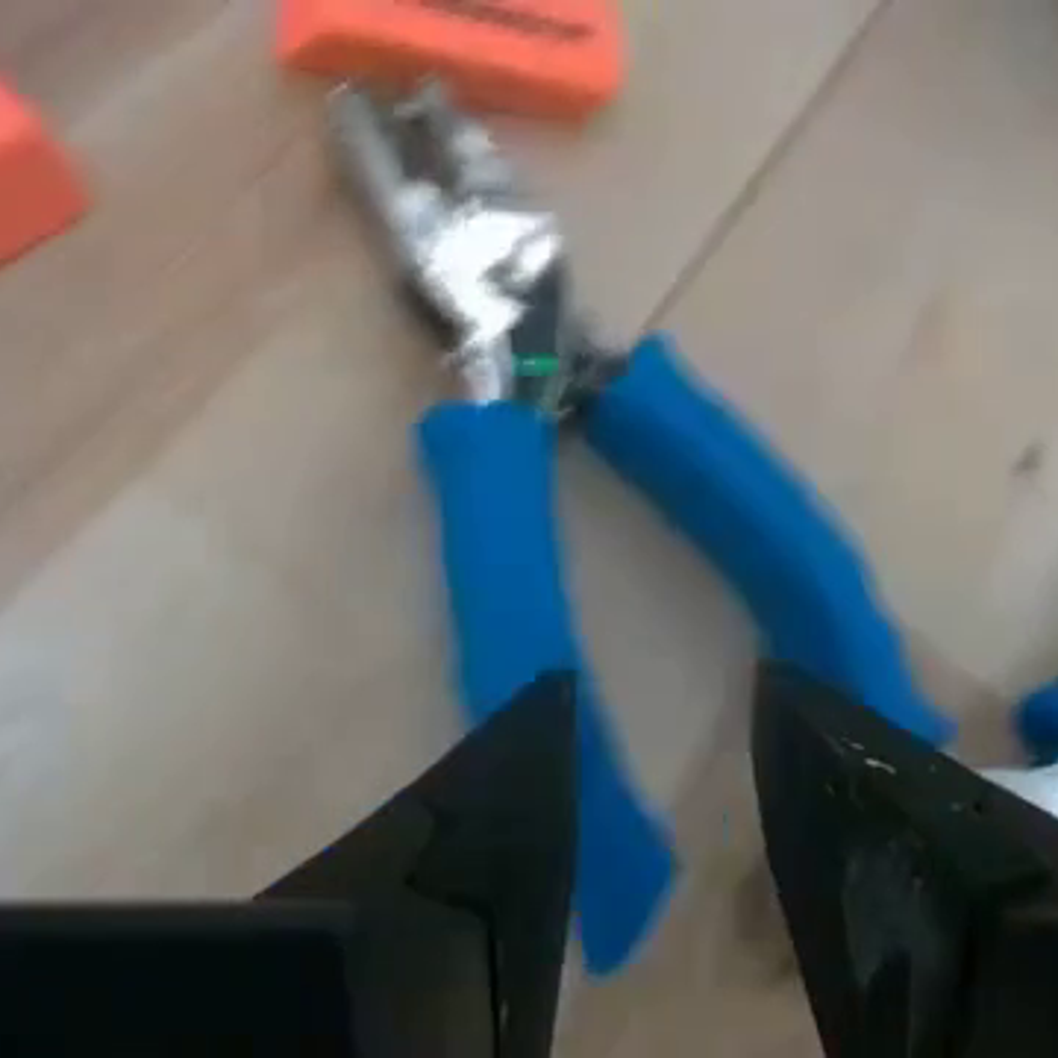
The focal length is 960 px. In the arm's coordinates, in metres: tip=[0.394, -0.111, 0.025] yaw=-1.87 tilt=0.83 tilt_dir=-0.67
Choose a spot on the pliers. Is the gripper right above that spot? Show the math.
Pliers: at (474, 239)
Where the gripper would land: (563, 761)
Gap right in the image ≈ -0.023 m
Gap up in the image ≈ 0.075 m
Image right, in the arm's axes = (cos(yaw), sin(yaw)) = (cos(-1.87), sin(-1.87)) = (-0.295, -0.956)
Image up, in the arm's axes = (-sin(yaw), cos(yaw)) = (0.956, -0.295)
Move = gap right × image right + gap up × image up = -0.023 × (-0.295, -0.956) + 0.075 × (0.956, -0.295) = (0.078, 0.000) m
Target = tip + move = (0.394, -0.111) + (0.078, 0.000) = (0.472, -0.111) m
Distance to move = √(0.078² + 0.000²) = 0.078 m
Lined up (within 0.02 m)? 0.078 ≥ 0.02, so no
